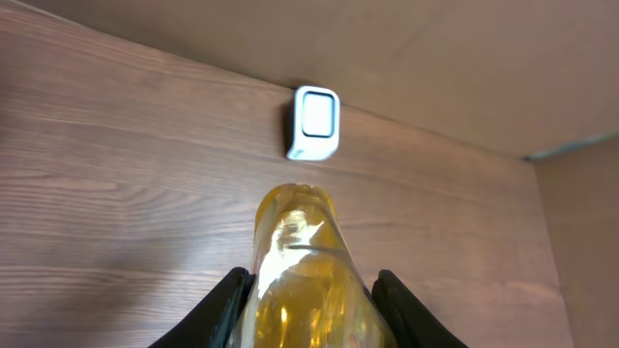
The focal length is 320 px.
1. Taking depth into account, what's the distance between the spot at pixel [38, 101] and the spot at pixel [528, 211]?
119.2 cm or so.
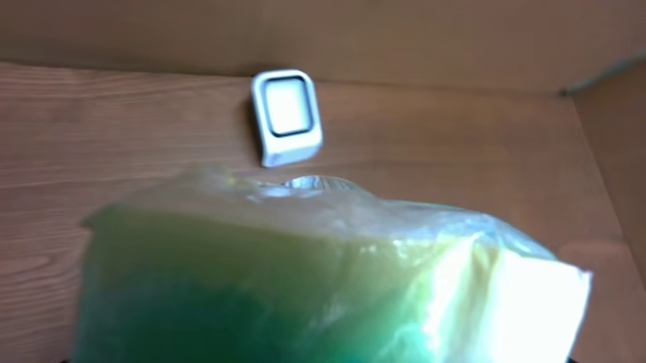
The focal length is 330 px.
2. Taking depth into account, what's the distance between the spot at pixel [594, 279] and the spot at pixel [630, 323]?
12.7 cm or so.
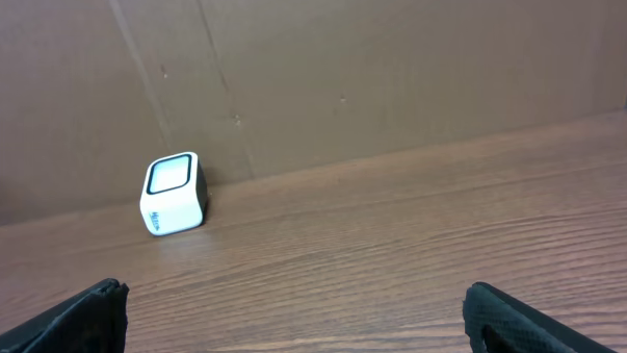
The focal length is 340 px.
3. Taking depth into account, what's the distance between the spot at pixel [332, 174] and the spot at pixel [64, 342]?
54.1 cm or so.
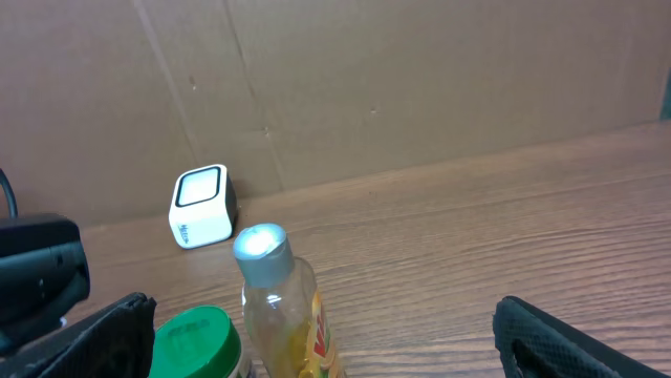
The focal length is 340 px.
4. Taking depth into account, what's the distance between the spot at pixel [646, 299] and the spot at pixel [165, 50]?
69.3 cm or so.
